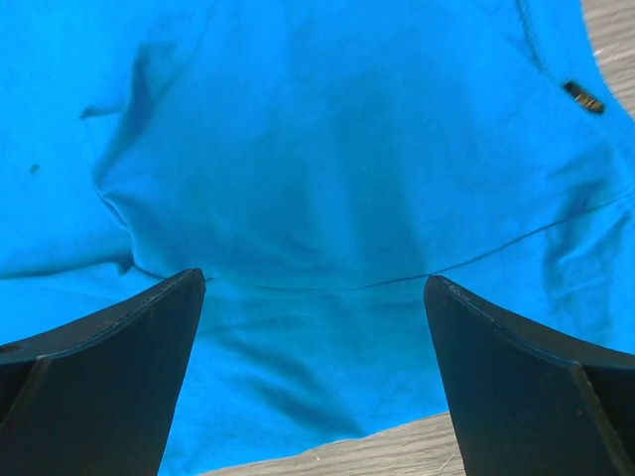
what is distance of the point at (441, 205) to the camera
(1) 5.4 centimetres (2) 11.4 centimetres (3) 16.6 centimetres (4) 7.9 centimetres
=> (3)
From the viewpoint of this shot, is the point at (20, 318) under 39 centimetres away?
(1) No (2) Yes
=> (2)
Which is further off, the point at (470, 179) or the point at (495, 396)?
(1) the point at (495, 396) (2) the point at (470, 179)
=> (2)
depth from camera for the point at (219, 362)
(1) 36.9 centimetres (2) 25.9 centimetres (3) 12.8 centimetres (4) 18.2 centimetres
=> (4)
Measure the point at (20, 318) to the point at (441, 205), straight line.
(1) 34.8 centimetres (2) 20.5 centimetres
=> (2)
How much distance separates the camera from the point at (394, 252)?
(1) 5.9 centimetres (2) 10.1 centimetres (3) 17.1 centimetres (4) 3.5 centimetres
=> (3)
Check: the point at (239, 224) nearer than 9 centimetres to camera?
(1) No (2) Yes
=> (1)
